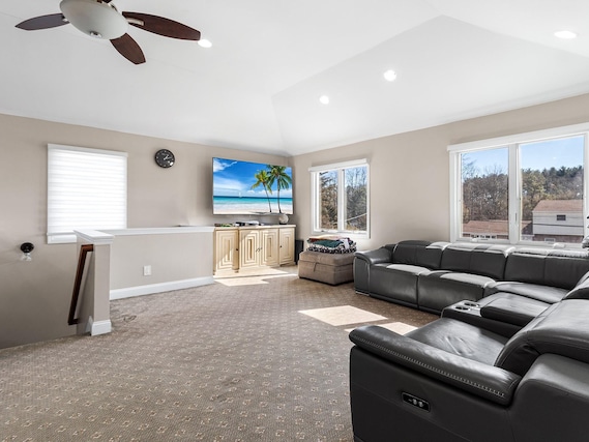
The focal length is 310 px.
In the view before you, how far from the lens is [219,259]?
19.6 feet

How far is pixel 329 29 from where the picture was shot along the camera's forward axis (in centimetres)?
351

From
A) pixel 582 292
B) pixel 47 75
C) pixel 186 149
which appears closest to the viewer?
pixel 582 292

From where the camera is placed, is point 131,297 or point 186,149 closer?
point 131,297

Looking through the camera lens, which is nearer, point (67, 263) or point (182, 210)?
point (67, 263)

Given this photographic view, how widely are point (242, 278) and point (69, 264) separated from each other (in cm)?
264

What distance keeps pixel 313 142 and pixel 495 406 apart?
5.97 metres

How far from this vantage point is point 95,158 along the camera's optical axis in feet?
16.2

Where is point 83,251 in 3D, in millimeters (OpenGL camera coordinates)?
(-2226, -317, -3315)

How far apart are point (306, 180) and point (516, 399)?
6267 mm

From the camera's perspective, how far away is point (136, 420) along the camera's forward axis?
1.84 metres

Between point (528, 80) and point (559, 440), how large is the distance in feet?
13.5

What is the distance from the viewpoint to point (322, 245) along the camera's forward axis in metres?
5.66

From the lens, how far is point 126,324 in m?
3.41

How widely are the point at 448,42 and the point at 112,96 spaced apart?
4.52 metres

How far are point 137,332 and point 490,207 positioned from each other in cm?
473

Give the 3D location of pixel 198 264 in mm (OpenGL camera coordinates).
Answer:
(-1593, -720, -5195)

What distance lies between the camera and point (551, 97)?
3763 millimetres

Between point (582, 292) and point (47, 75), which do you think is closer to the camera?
point (582, 292)

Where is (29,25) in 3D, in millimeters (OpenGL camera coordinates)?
(-2139, 1579, -2542)

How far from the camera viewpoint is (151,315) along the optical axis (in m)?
3.71

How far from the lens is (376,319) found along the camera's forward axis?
3579 mm

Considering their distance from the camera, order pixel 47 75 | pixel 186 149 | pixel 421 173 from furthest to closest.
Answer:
pixel 186 149, pixel 421 173, pixel 47 75
